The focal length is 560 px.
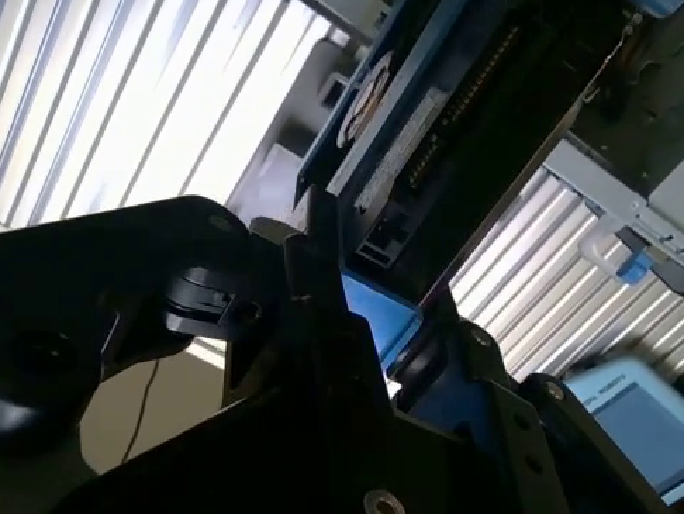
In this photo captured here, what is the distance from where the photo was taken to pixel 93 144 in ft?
1.56

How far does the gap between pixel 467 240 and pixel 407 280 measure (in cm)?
1.8

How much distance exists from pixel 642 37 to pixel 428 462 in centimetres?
42.0

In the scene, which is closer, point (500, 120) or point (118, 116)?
point (500, 120)

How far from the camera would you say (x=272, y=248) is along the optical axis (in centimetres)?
11.7

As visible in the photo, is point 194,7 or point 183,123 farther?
point 183,123

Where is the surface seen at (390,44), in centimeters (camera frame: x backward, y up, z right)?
(-19.6, 7.4, 1.7)

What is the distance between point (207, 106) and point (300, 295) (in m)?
0.40

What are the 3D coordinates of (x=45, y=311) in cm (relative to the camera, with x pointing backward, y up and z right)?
(-7.4, -0.7, -3.9)

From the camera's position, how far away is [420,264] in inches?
5.38

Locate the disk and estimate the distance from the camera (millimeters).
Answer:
(465,103), 127 millimeters

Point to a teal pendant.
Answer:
(648, 427)

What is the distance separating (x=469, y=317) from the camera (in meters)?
0.55

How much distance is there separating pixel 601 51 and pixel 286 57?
1.170 ft

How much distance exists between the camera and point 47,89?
0.46m

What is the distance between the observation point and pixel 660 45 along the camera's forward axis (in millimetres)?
378

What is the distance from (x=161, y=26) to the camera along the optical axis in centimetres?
43.3

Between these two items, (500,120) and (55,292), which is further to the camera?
(500,120)

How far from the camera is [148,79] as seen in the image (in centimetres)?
45.1
